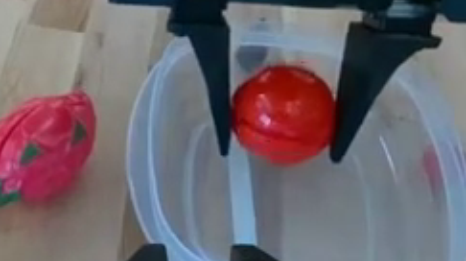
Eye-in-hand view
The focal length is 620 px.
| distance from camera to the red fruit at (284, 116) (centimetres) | 31.2 |
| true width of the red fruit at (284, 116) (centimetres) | 5.2 |
